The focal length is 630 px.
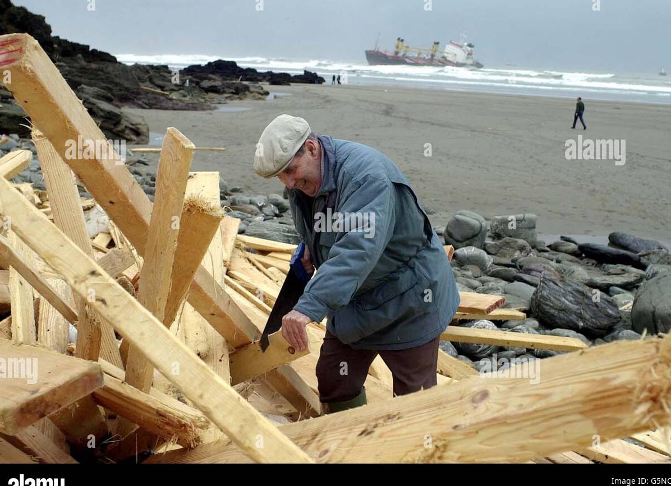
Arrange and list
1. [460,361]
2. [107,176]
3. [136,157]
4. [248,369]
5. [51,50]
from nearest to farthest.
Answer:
[107,176] < [248,369] < [460,361] < [136,157] < [51,50]

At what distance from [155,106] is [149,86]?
21.9ft

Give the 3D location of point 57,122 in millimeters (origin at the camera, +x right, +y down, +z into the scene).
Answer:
(-973, -422, 2214)

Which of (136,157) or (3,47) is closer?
(3,47)

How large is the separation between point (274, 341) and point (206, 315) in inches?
14.8

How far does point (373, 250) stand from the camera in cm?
270

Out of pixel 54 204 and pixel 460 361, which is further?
pixel 460 361

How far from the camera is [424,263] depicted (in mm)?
3112

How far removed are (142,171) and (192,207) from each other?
10568 millimetres

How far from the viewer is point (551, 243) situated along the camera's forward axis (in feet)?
32.2

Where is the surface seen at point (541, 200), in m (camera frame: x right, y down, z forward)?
(4.11, -0.84, 12.47)

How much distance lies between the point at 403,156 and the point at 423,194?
3916 mm

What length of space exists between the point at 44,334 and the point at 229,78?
43.7 metres

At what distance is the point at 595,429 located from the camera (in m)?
1.27

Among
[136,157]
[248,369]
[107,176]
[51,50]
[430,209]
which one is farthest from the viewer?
[51,50]

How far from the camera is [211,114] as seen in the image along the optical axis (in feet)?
81.2

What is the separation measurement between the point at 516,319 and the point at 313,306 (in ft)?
11.4

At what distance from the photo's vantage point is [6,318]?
333 cm

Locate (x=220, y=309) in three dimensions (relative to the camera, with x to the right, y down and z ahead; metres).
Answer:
(-0.58, 0.34, 3.18)

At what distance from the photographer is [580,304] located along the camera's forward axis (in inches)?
248

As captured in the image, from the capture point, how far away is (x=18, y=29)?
111 feet

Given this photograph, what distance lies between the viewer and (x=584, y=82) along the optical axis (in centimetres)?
4786

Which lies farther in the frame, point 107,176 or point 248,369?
point 248,369
